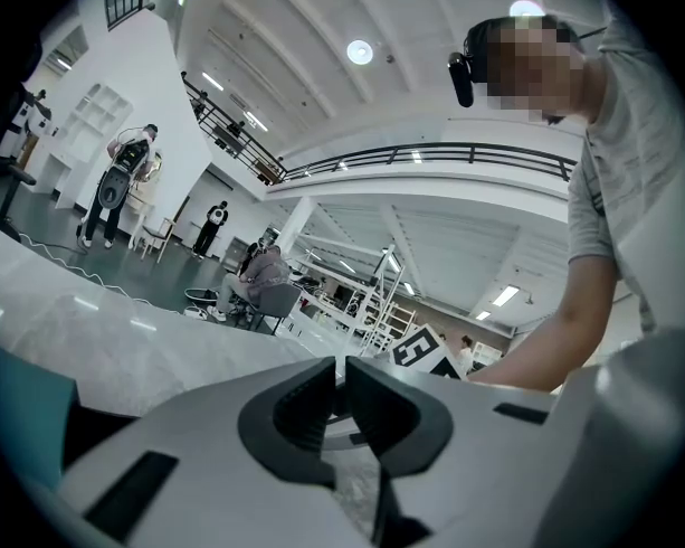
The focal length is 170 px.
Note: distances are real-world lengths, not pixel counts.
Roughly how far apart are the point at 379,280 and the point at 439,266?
2.672 m

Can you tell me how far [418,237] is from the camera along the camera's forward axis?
3.178 metres

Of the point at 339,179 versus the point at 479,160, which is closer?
the point at 479,160

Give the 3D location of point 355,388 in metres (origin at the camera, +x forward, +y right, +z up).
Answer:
(0.089, 0.008, -0.068)

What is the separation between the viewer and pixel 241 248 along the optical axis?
503.3cm

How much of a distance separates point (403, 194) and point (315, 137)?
4003 mm

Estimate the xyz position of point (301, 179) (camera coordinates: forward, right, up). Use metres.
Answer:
(3.666, -0.988, 2.260)

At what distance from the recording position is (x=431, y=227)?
8.787ft

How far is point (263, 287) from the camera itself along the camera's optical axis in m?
1.627

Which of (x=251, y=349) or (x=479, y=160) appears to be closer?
(x=251, y=349)

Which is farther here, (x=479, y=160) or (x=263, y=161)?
(x=263, y=161)

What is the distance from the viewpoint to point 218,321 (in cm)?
171.3

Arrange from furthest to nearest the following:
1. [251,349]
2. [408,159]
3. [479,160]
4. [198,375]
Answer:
[408,159] > [479,160] > [251,349] > [198,375]

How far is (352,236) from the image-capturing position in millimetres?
4988

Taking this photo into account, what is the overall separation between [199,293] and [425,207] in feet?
10.882

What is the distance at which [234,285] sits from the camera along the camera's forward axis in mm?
1711

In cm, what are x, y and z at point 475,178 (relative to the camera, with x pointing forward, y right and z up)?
(140.7, 144.7, 104.4)

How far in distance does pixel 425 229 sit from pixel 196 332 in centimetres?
327.1

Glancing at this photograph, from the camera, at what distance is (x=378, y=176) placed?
226.8 cm

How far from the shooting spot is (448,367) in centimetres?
12.4

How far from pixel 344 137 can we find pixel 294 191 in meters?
1.908

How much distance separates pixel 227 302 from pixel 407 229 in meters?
3.251

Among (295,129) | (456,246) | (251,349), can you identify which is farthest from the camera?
(295,129)
